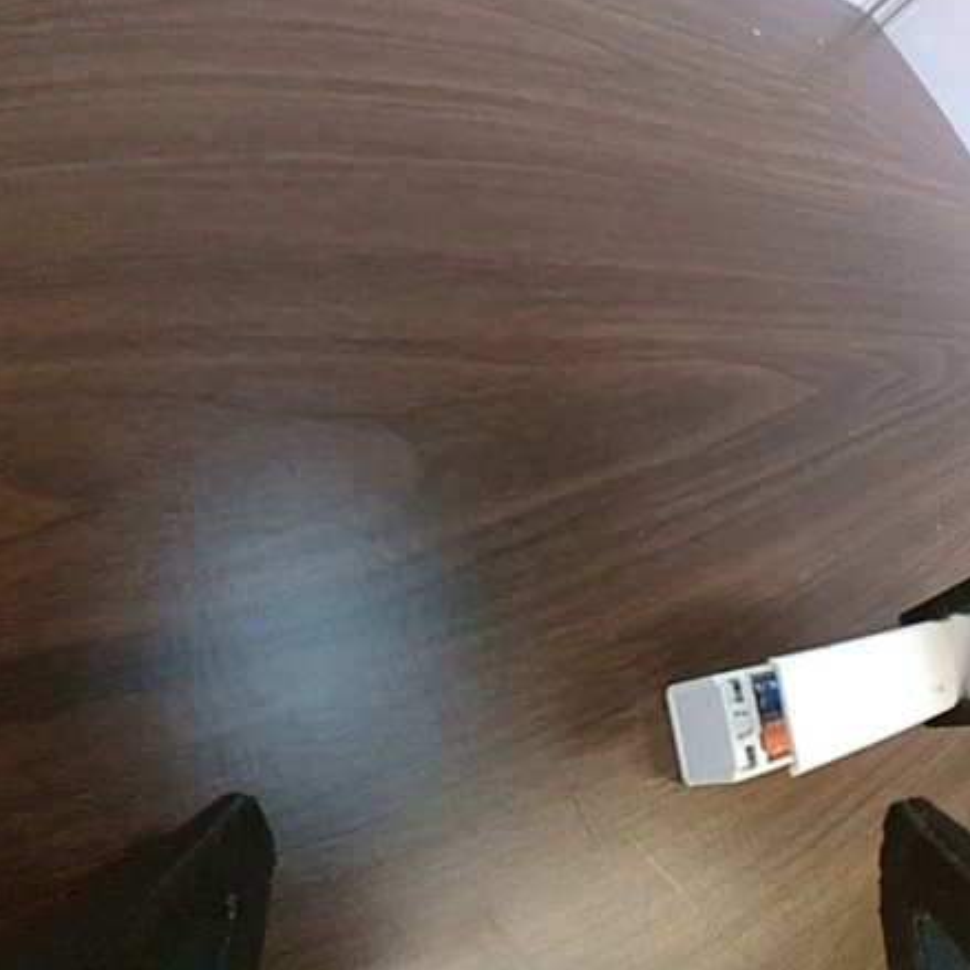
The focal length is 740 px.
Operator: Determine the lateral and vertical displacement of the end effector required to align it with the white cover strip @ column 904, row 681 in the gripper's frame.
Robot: Right: 9.2 cm; down: 4.5 cm.
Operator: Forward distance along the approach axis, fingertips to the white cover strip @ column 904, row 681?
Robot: 8.2 cm.
